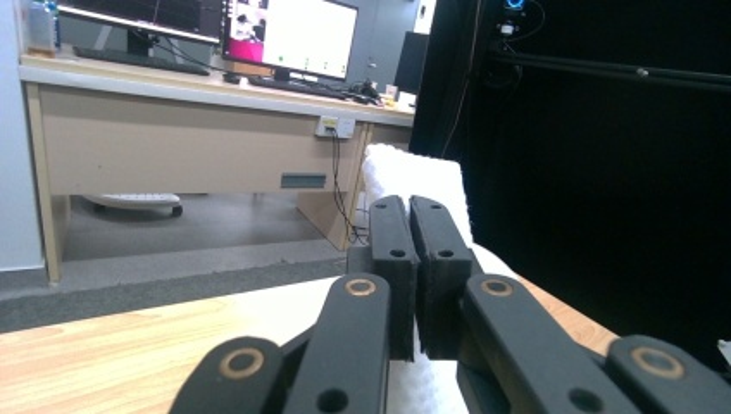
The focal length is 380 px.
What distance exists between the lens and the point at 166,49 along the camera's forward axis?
5.493ft

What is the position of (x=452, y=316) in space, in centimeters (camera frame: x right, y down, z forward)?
(1.9, 2.4, 8.1)

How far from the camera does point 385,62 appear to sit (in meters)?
4.819

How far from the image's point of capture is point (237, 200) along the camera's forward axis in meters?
2.251

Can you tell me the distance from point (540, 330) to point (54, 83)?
147.2 cm

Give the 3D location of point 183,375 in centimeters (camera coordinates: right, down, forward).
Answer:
(-17.3, 15.9, 35.2)

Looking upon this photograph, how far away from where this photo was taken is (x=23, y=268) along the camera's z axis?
128.3 centimetres

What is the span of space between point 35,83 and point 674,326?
1.996 meters

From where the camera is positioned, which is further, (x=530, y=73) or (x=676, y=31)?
(x=530, y=73)

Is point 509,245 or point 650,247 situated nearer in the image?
point 650,247

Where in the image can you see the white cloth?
(416,173)

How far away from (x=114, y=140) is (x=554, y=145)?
154.7 cm

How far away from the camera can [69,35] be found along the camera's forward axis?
157.8 cm

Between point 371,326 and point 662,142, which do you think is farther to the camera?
point 662,142

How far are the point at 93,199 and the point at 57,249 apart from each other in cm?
44.2

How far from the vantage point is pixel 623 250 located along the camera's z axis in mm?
1176

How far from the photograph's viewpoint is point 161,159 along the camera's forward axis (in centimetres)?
136.1

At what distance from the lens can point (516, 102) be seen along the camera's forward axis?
1501mm
